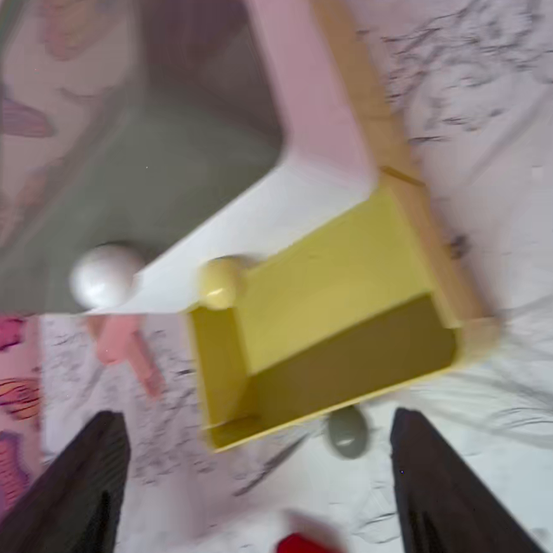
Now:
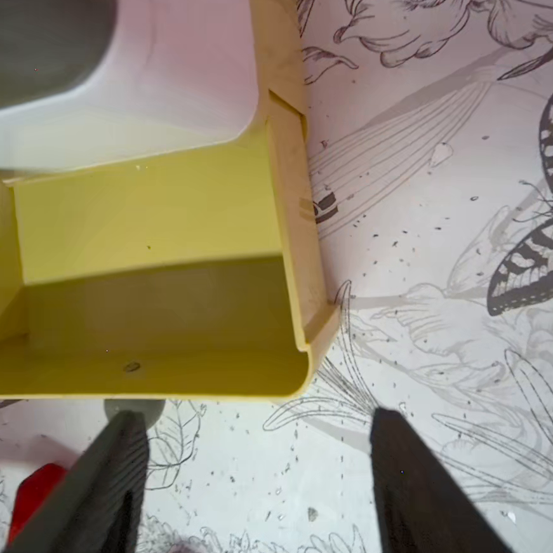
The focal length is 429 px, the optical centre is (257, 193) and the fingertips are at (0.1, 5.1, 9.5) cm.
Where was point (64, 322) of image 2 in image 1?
[282, 396]
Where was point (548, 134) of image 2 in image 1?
out of view
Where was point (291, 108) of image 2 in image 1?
[410, 180]
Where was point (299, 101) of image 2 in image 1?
[415, 174]
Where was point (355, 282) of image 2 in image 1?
[503, 297]
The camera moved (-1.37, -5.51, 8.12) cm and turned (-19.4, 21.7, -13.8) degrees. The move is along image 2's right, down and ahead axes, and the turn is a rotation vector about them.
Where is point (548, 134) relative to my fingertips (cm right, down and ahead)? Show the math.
In image 1: out of view, so can't triangulate
Estimated depth ≈ 17.8 cm
Right of the camera ≈ 12.1 cm
Down from the camera ≈ -2.3 cm
Offset = (right, down, depth) - fingertips = (12.1, -2.3, 17.8) - (0.1, 5.1, 9.5) = (12.0, -7.4, 8.3) cm
Between the fingers? no
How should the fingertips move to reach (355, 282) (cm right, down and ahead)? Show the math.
In image 1: (503, 297)
Lens distortion: small
Without the rotation = (503, 297) rotated by (19.4, -21.7, 13.8) degrees = (304, 175)
Parallax in y = 175 - 282 = -107 px
Pixels from centre = 175 - 193 = -18 px
Depth = (focal length * move down - pixels from centre * move ahead) / parallax = (429 * (-5.51) - (-18) * 8.12) / (-107) = (-2363.79 - (-146.16)) / (-107) = -2217.63 / (-107) = 20.7 cm
Right of the camera ≈ 4.7 cm
Down from the camera ≈ 4.0 cm
Offset = (right, down, depth) - fingertips = (4.7, 4.0, 20.7) - (0.1, 5.1, 9.5) = (4.6, -1.1, 11.2) cm
Between the fingers? no
